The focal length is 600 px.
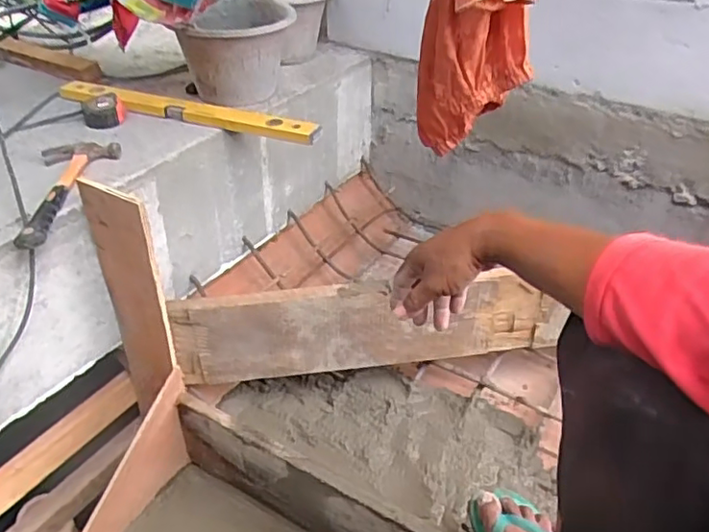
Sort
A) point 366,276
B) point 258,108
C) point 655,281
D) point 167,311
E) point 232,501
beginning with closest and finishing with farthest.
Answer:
point 655,281 < point 167,311 < point 232,501 < point 258,108 < point 366,276

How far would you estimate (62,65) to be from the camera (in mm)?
1316

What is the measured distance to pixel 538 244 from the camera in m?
0.553

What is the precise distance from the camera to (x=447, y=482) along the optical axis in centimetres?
103.0

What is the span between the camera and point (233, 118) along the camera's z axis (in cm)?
111.9

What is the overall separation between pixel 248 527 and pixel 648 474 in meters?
0.765

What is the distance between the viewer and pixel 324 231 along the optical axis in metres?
1.483

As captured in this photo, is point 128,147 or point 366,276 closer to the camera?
point 128,147

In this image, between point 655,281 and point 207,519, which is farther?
point 207,519

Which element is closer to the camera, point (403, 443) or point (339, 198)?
point (403, 443)

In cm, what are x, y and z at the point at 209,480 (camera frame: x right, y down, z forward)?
(-27.0, 40.1, 111.1)

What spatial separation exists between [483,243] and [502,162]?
0.909 metres

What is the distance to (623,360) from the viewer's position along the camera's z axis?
489mm

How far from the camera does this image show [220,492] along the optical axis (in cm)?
108.9

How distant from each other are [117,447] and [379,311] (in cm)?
58.2

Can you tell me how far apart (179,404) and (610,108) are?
1.003 meters

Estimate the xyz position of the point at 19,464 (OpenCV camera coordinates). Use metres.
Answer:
(-0.562, 0.333, 0.986)

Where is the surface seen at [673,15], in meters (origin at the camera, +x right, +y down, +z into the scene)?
(0.558, -0.438, 1.088)

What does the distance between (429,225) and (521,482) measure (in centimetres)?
78.2

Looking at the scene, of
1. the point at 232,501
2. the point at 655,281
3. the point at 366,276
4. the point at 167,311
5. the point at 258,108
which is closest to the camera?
the point at 655,281

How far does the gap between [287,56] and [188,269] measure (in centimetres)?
56.0

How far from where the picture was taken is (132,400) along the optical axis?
3.781 feet

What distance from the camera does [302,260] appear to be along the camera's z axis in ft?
4.686
